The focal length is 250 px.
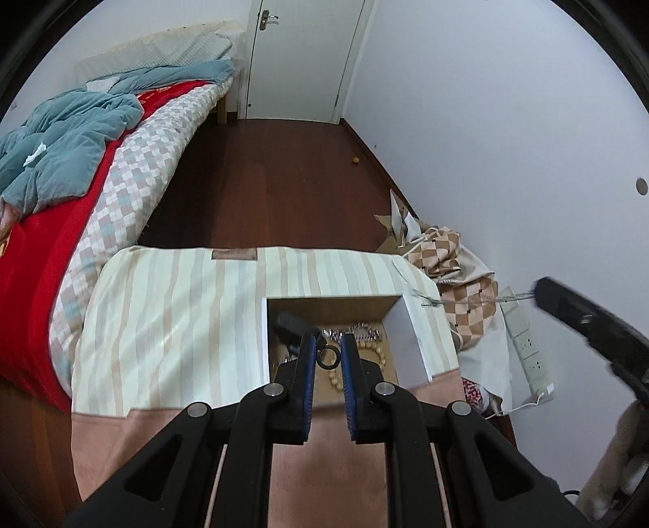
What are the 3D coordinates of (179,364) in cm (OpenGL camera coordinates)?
(-17.4, -10.5, -24.5)

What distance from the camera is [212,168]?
1246 millimetres

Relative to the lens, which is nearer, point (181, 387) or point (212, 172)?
point (181, 387)

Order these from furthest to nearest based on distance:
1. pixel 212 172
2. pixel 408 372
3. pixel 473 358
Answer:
pixel 212 172 > pixel 473 358 > pixel 408 372

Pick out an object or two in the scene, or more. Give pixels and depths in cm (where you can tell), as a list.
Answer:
- beaded bracelet [379, 358]
- pink mat [325, 467]: 22.6 cm
- chain [486, 300]
- bed [81, 171]
- open white box [412, 337]: 28.5 cm
- small dark ring [327, 358]

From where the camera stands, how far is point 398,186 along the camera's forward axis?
1347 mm

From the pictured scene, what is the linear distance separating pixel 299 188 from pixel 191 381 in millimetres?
1183

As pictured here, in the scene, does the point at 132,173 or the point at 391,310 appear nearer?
the point at 391,310

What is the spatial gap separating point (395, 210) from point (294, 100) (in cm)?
162.7

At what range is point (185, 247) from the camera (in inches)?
34.95

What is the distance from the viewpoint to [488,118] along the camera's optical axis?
657 mm

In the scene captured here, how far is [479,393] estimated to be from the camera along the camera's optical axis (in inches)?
22.52

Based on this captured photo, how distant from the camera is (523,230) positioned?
2.048 feet

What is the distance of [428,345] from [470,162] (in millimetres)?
840

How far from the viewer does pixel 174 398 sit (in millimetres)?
227

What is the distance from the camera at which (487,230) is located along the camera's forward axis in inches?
30.90

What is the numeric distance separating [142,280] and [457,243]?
0.846 m

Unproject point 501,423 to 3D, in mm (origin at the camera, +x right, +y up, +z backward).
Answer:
(661, -554, -637)
